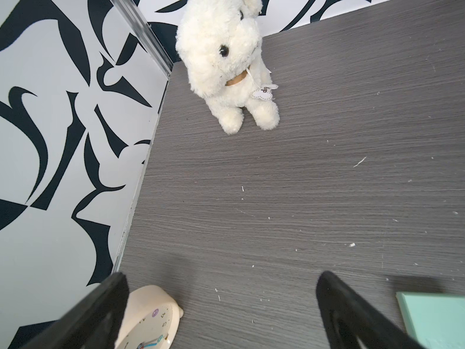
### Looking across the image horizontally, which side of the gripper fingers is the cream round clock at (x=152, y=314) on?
left

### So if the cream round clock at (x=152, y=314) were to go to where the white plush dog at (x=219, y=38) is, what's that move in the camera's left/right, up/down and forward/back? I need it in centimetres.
8.8 right, 33.1 up, 0.9 back

